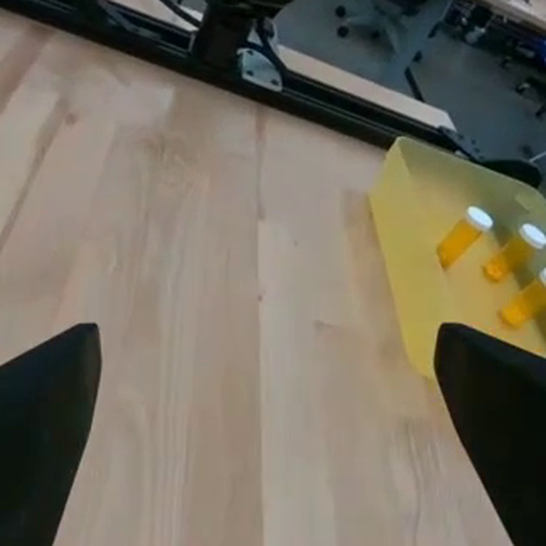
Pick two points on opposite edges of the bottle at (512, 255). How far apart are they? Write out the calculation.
Real size: about 6.6 cm
Edges: (489, 278), (538, 230)
Size in pixels = sqrt((538 - 489)^2 + (278 - 230)^2) = 69 px
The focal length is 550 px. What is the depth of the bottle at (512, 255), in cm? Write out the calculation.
Depth = focal length * real size / size in pixels = 550 * 6.6 / 69 = 52.6 cm
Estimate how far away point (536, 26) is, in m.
2.231
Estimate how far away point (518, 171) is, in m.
0.674
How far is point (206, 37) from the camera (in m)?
0.593
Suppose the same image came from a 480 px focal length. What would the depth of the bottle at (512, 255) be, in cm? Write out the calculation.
Depth = focal length * real size / size in pixels = 480 * 6.6 / 69 = 45.9 cm
